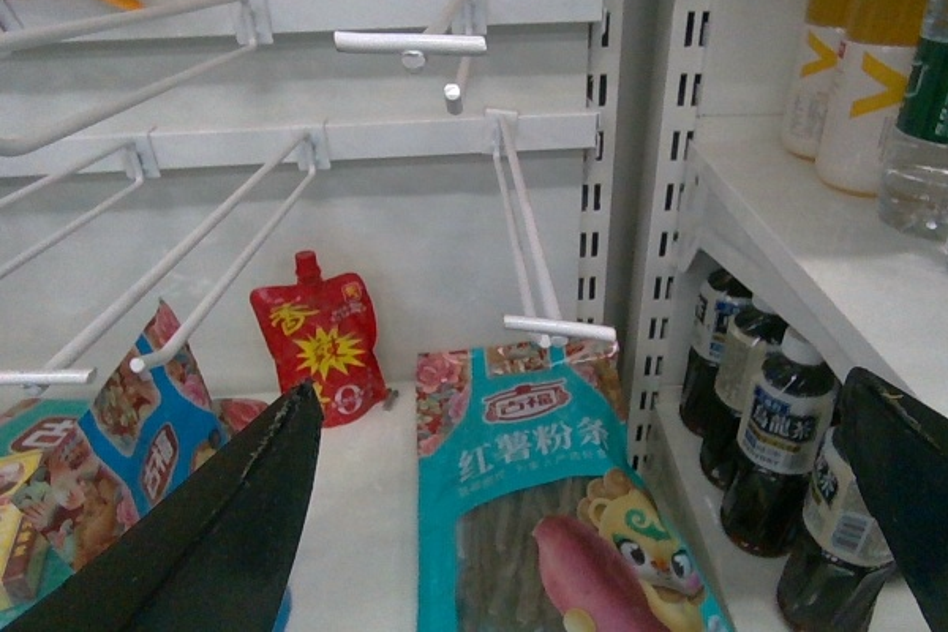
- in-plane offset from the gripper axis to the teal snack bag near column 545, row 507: 11 millimetres to the right and 309 millimetres down
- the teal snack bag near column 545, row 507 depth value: 457 millimetres
